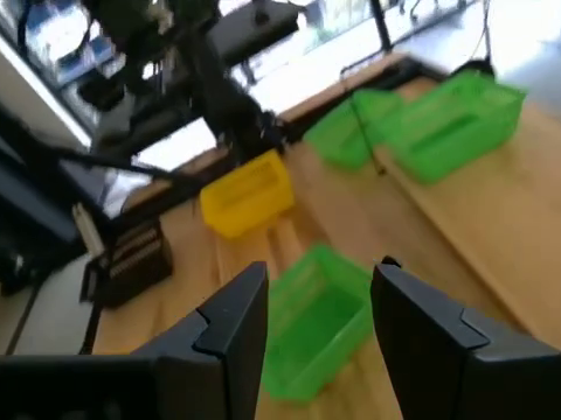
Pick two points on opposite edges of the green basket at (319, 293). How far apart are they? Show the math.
True size ≈ 16.0 cm
Edges: (313, 396), (326, 246)
Size in pixels = sqrt((326 - 313)^2 + (396 - 246)^2) = 151 px
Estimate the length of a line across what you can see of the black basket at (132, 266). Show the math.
True size ≈ 16.2 cm
Edges: (81, 293), (166, 241)
Size in pixels = sqrt((166 - 81)^2 + (293 - 241)^2) = 100 px
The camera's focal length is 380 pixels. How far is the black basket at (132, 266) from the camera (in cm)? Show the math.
Depth = focal length * true size / size in pixels = 380 * 16.2 / 100 = 61.6 cm
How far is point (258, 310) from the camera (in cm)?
8.4
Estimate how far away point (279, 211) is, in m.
0.629
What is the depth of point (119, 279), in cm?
64.0
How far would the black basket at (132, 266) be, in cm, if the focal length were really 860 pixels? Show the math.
Depth = focal length * true size / size in pixels = 860 * 16.2 / 100 = 139.3 cm
